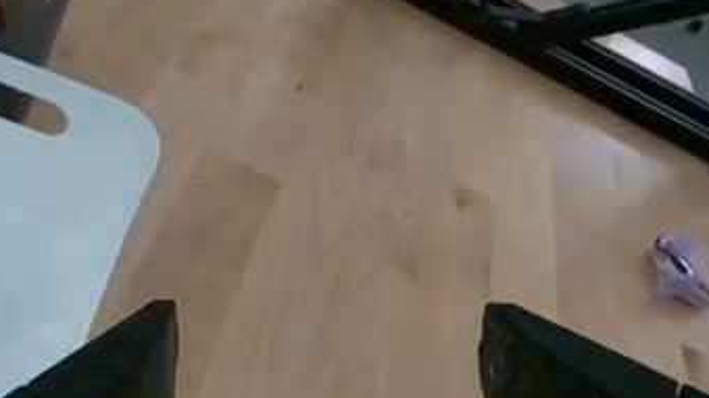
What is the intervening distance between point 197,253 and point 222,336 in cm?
4.7

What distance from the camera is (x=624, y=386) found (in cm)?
7.8

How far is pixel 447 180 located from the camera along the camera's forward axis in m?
0.467

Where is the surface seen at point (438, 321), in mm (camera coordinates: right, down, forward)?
(45, 68, 379)

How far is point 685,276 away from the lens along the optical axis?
0.493 meters

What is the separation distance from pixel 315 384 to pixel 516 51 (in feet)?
1.358

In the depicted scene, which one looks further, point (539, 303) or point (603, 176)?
point (603, 176)

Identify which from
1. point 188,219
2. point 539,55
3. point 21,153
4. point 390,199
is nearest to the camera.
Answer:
point 21,153

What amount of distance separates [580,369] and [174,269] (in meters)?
0.261

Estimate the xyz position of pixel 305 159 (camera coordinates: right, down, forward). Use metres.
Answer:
(-0.031, -0.024, 0.414)

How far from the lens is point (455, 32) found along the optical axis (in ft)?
2.018

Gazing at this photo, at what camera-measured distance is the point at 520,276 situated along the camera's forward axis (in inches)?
17.21

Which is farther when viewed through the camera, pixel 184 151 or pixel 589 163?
pixel 589 163

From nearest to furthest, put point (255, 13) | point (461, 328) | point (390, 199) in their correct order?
point (461, 328) < point (390, 199) < point (255, 13)

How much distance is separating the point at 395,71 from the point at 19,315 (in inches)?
13.61

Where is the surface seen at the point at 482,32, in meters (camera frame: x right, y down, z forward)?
(0.111, -0.148, 0.621)

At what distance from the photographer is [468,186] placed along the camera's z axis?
1.556 ft

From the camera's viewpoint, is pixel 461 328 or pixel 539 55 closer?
pixel 461 328

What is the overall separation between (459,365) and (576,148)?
0.276 m

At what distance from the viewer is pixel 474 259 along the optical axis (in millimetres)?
426

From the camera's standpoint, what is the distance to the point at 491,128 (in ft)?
1.762

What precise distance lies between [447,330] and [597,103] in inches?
14.04

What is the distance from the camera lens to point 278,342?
32.0 centimetres
